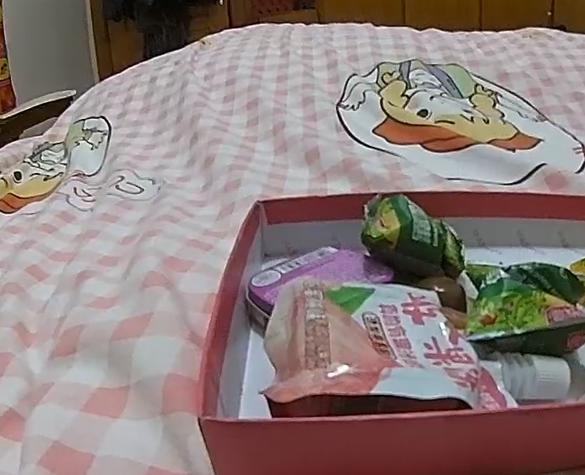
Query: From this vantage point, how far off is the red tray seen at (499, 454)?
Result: 12.3cm
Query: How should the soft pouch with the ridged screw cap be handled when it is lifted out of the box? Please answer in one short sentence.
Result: Grip it gently and avoid squeezing it, so that the soft pouch is not crushed.
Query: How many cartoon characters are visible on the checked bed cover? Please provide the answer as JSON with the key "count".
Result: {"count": 2}
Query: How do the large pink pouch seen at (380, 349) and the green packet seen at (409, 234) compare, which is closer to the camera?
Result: the large pink pouch
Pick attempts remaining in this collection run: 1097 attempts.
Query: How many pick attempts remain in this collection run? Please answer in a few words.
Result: 1097 attempts
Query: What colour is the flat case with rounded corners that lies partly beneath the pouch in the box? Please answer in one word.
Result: Purple
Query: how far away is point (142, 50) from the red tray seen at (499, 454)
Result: 340.1cm
